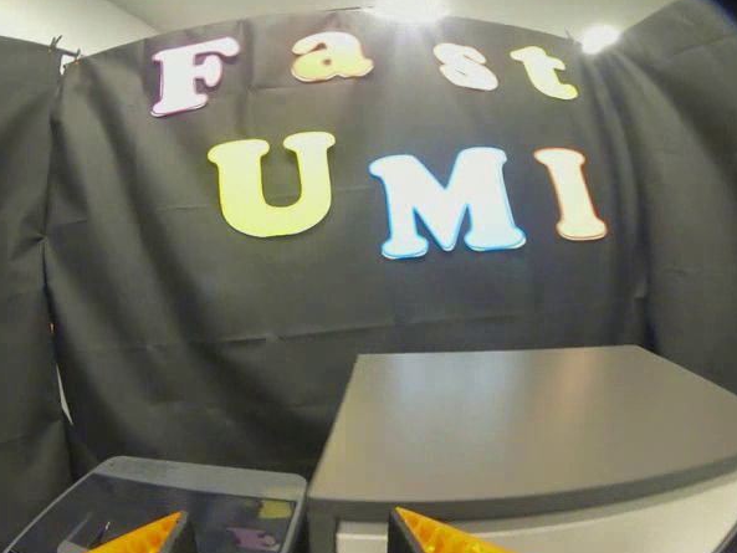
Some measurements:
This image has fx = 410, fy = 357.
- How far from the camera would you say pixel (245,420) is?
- Roughly 90.8 cm.
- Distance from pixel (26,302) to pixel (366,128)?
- Roughly 99.4 cm.
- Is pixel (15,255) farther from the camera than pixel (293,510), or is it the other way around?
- Pixel (15,255).
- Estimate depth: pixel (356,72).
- Roughly 103.8 cm.
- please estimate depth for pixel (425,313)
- Roughly 99.2 cm.
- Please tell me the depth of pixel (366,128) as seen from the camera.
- Roughly 102.9 cm.
